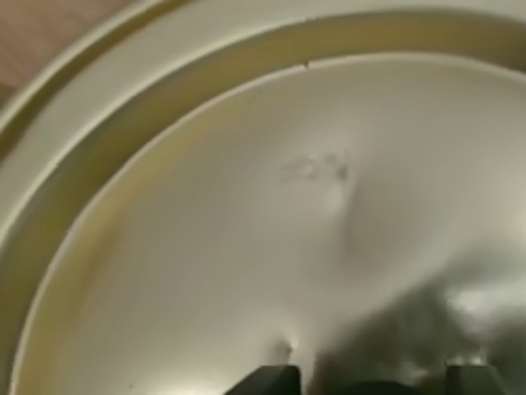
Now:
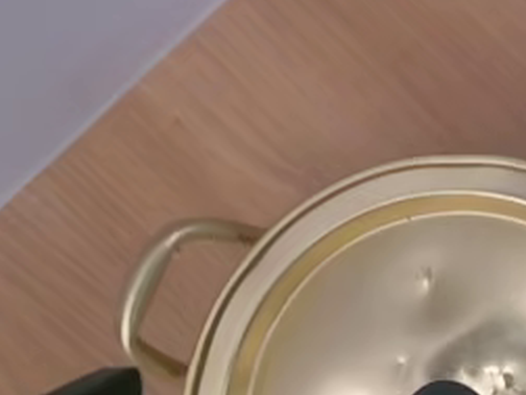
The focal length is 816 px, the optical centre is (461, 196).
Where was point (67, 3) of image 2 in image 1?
out of view
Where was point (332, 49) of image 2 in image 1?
out of view
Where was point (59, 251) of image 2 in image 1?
out of view
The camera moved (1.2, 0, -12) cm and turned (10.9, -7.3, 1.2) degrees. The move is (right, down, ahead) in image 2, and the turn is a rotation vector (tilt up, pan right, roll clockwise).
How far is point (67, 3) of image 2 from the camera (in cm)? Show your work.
Same point in image 1: out of view, so can't triangulate
Depth ≈ 29.0 cm
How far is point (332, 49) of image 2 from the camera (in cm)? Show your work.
Same point in image 1: out of view, so can't triangulate
Depth ≈ 35.1 cm
